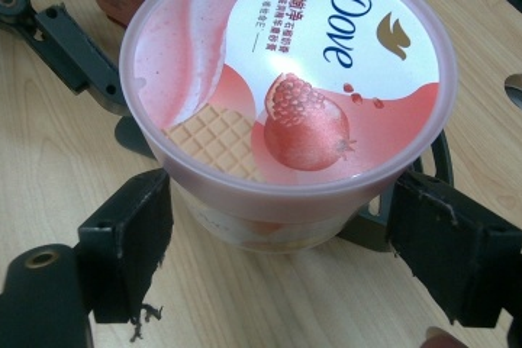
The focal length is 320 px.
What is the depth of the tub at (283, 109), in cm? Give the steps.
True span ≈ 6.8 cm
Opposite edges: (139, 126), (444, 126)
Span in the image = 444 - 139 = 305 px
Depth = focal length × true span / span in the image = 320 × 6.8 / 305 = 7.1 cm
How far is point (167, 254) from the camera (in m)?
0.19
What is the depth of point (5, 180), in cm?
20.4
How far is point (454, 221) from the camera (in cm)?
7.0
